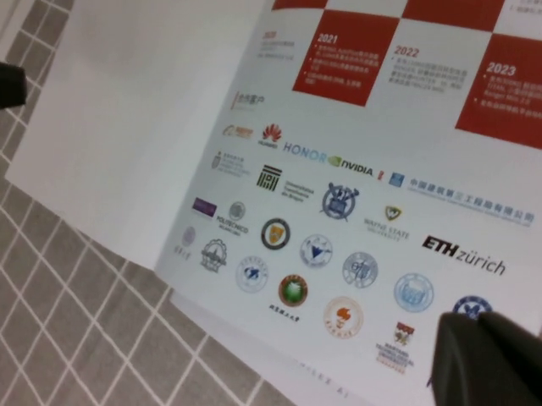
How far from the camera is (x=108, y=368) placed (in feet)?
1.184

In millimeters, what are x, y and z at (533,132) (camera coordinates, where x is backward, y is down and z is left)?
(-224, -37, -116)

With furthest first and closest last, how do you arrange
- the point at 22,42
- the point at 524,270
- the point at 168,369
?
1. the point at 22,42
2. the point at 168,369
3. the point at 524,270

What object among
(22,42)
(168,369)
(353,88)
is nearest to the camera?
(353,88)

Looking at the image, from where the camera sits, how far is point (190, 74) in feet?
1.136

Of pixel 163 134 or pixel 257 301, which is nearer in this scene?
pixel 257 301

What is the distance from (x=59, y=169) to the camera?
1.364 ft

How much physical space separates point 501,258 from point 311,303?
0.295 ft

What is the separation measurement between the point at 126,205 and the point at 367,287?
19.0cm

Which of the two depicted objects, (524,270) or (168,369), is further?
(168,369)

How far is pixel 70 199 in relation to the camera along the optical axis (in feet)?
1.302

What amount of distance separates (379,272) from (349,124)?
0.079m

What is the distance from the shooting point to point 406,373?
9.04 inches

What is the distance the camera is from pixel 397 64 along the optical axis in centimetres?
25.9

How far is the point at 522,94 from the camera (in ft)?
0.751

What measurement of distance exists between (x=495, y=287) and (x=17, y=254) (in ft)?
1.331

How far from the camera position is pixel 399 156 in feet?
0.816

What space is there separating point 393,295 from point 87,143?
27.2 cm

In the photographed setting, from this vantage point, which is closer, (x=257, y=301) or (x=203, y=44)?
(x=257, y=301)

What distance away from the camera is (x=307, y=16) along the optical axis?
0.966ft

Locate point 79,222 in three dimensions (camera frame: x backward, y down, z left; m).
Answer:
(-0.385, 0.004, 0.141)

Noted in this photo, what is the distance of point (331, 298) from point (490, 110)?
0.114 metres

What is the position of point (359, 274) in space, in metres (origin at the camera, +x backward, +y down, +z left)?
(-0.247, 0.028, -0.045)
